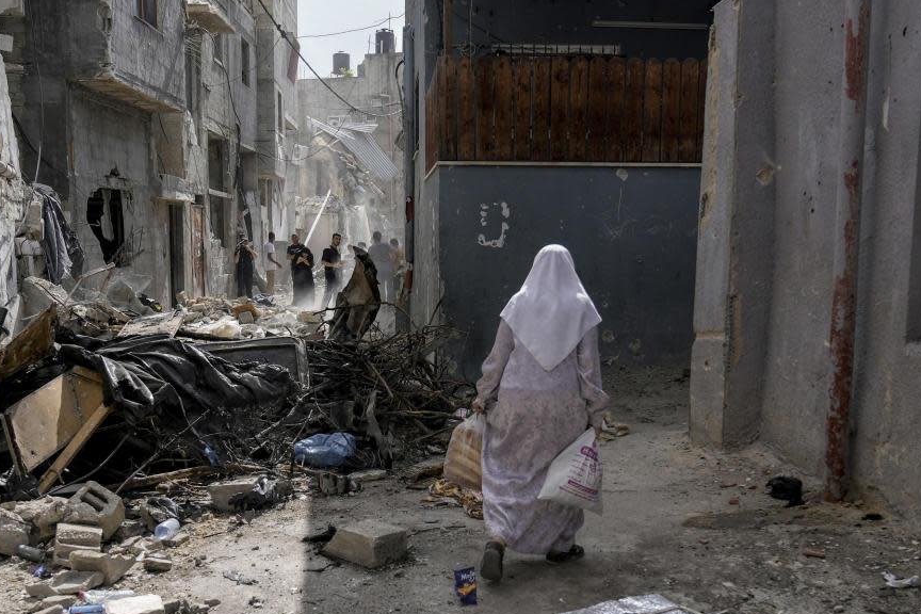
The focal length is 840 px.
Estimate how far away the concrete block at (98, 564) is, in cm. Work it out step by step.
Opposite edges: (68, 556), (133, 565)
True span ≈ 32.5 cm
Apparent span = √((133 - 68)² + (565 - 556)²) = 66 px
Distance = focal length · true span / apparent span = 840 · 32.5 / 66 = 413.6 cm
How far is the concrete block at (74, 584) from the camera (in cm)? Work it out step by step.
Opposite edges: (52, 582), (103, 582)
True span ≈ 24.6 cm
Apparent span = 103 - 52 = 51 px
Distance = focal length · true span / apparent span = 840 · 24.6 / 51 = 405.2 cm
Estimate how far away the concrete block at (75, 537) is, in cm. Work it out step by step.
Opposite edges: (54, 537), (102, 537)
True span ≈ 25.3 cm
Apparent span = 102 - 54 = 48 px
Distance = focal length · true span / apparent span = 840 · 25.3 / 48 = 442.8 cm
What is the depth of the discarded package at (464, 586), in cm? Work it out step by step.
Opposite edges: (464, 567), (467, 605)
True span ≈ 16.6 cm
Apparent span = √((467 - 464)² + (605 - 567)²) = 38 px
Distance = focal length · true span / apparent span = 840 · 16.6 / 38 = 366.9 cm
